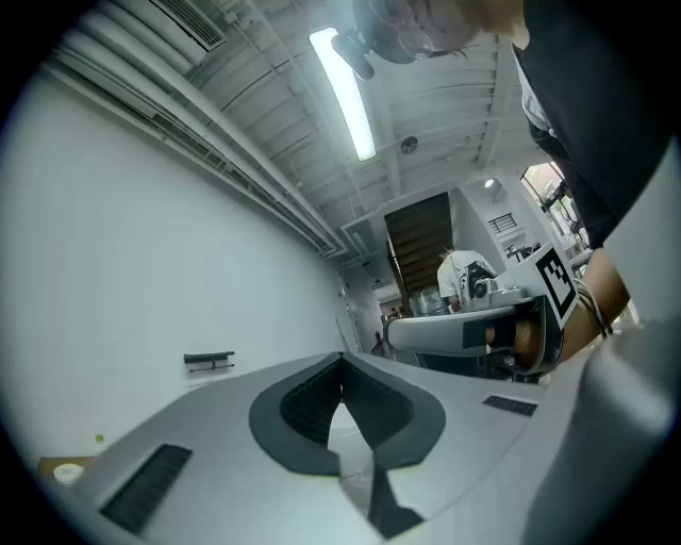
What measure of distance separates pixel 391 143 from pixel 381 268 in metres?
3.145

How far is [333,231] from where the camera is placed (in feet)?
8.250

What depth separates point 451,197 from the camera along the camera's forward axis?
2465mm

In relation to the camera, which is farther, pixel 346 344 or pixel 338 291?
pixel 338 291

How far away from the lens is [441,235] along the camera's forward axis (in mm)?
2880

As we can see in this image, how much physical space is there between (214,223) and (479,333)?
1.580 m

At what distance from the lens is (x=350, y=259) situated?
3968 mm

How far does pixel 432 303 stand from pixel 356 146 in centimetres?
256.0

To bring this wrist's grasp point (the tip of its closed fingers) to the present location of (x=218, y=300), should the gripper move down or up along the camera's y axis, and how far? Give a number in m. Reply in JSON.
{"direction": "down", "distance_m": 0.129}

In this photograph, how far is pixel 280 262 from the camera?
1802 mm

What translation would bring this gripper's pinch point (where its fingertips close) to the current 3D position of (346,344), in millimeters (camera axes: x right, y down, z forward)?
(119, 1122, 2447)

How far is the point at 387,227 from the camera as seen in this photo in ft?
9.295

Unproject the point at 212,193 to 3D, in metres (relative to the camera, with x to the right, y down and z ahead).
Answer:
(-1.136, -0.729, 1.134)

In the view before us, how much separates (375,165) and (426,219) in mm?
1470

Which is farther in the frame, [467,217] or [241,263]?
[467,217]

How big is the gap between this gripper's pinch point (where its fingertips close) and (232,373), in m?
1.155

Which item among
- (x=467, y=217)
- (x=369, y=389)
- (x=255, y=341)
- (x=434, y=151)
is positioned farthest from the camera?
(x=467, y=217)

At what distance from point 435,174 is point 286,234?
2.506m

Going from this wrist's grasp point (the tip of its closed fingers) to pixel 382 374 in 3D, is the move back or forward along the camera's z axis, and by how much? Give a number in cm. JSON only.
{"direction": "back", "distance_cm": 3.5}

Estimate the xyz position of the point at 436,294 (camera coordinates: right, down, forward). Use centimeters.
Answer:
(169.3, 34.9, 251.7)

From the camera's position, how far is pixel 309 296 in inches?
83.26

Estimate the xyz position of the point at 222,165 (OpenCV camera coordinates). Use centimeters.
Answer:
(-108.1, -101.7, 113.7)

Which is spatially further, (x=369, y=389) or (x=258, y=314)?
(x=258, y=314)

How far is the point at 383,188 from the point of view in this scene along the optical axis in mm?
2286

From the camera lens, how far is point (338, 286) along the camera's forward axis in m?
3.410

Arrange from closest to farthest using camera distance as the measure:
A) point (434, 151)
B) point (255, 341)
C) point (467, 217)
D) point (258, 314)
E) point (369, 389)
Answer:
point (369, 389) → point (255, 341) → point (258, 314) → point (434, 151) → point (467, 217)

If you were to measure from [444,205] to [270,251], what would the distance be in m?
2.981
